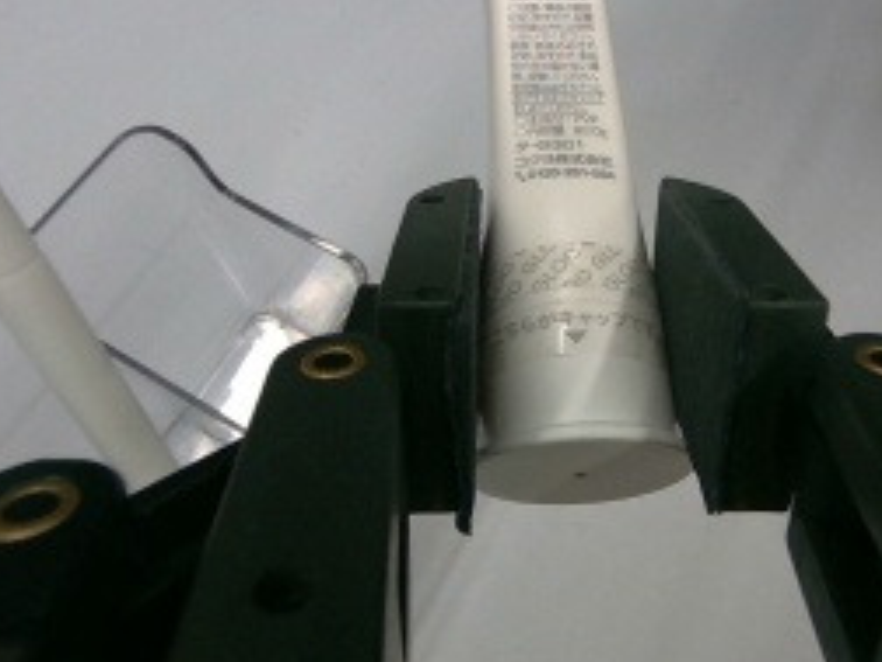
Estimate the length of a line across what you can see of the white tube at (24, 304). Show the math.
Physical span ≈ 1.3 cm
Endpoints: (2, 322), (58, 280)
Apparent span = sqrt((58 - 2)^2 + (322 - 280)^2) = 70 px
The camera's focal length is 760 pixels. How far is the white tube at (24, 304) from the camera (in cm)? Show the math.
Distance from the camera = focal length * physical span / apparent span = 760 * 1.3 / 70 = 14.1 cm
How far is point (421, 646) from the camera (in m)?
0.215
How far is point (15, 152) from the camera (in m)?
0.282
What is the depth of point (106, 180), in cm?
16.6
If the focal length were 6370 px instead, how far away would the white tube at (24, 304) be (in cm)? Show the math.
Distance from the camera = focal length * physical span / apparent span = 6370 * 1.3 / 70 = 118.3 cm
